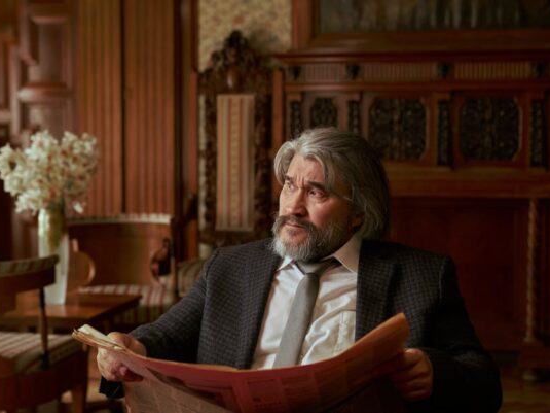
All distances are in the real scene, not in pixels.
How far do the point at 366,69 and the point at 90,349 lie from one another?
88.4 inches

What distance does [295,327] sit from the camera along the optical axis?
2092 millimetres

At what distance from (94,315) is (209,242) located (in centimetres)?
211

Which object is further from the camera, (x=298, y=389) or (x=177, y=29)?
(x=177, y=29)

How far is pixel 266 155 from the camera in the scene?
5719 mm

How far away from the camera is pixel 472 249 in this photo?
216 inches

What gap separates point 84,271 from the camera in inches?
168

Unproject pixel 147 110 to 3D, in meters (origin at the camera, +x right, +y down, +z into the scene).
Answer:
(-0.83, -0.62, 5.97)

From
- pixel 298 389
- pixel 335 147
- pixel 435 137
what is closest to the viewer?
pixel 298 389

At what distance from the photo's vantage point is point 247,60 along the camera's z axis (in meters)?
5.69

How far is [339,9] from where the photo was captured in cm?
554

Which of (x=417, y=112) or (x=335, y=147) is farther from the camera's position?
(x=417, y=112)

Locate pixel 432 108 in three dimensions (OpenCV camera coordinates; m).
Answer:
(0.91, -0.57, 5.38)

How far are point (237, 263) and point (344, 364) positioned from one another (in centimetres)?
76

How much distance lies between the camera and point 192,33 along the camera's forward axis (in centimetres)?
586

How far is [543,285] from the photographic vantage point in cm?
542

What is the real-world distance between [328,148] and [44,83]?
14.0ft

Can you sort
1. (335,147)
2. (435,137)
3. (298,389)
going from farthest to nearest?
(435,137)
(335,147)
(298,389)

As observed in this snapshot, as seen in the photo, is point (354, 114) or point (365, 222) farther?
point (354, 114)

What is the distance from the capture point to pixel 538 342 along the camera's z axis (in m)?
5.11

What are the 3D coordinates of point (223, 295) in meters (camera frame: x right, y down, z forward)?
(-0.12, 0.21, 2.22)

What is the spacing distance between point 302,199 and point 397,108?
10.9 feet

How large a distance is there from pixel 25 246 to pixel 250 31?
213 cm
